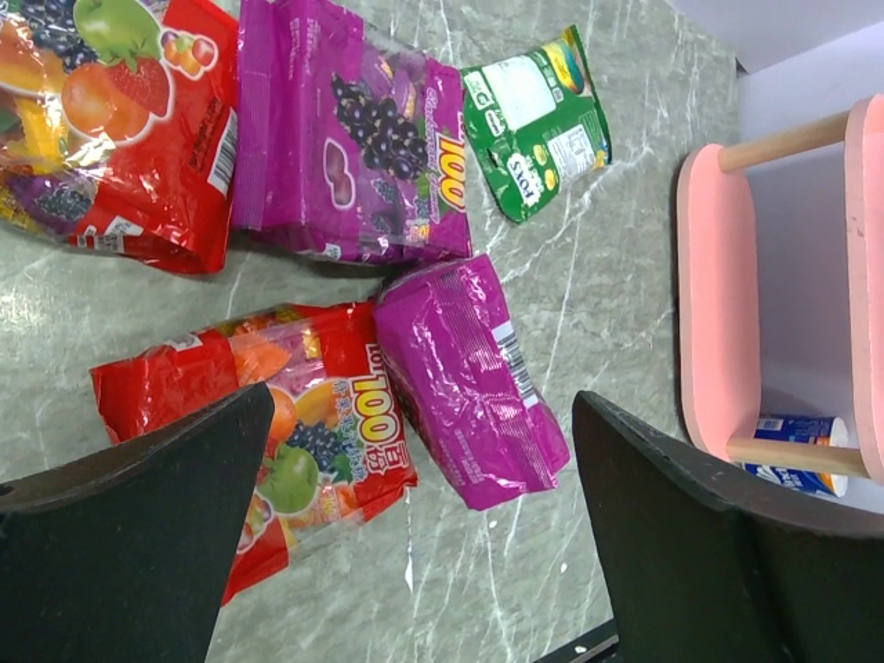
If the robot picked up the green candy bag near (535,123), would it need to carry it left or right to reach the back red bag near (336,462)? left
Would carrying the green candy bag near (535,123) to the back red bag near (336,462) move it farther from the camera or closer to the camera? closer
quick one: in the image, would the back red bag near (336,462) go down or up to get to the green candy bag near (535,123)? up
